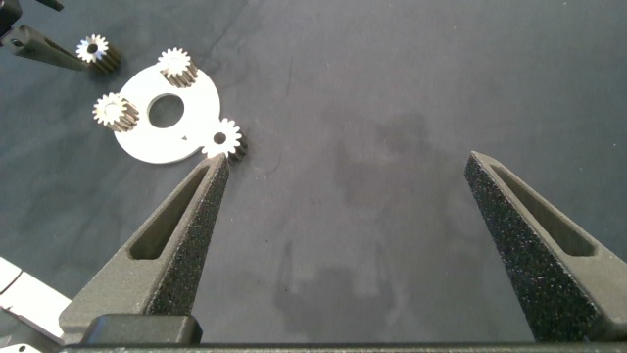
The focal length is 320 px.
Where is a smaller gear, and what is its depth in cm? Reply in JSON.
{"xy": [116, 112], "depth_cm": 38.1}
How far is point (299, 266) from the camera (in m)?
0.363
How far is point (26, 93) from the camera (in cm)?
43.5
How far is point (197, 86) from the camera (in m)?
0.415
